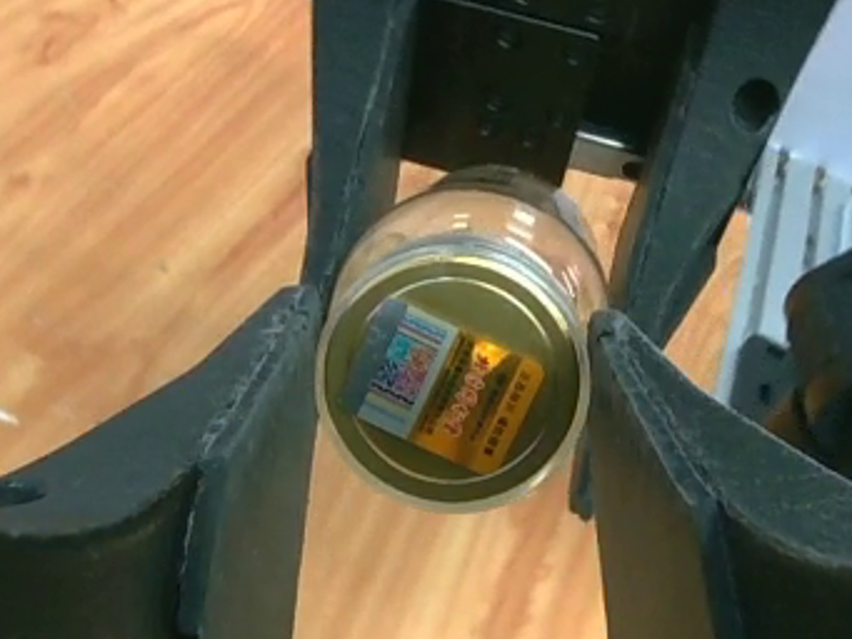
Measured at the fingertips, my distance to the bottle is 1.2 cm.
